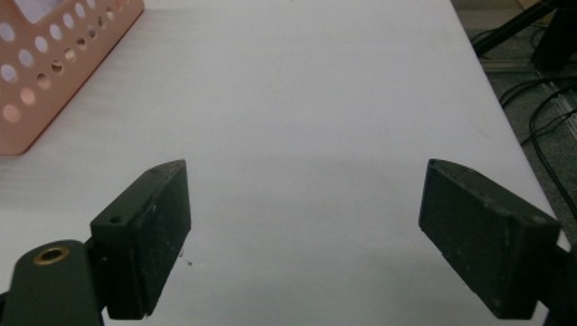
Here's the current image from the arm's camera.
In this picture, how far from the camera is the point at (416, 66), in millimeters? 196 millimeters.
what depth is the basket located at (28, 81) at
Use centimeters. 18.1 centimeters.
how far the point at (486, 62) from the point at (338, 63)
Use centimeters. 133.2 centimeters.
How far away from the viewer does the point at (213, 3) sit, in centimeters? 29.3 centimeters.
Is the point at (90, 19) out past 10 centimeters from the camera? Yes.
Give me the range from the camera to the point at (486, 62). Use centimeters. 126.1 centimeters.
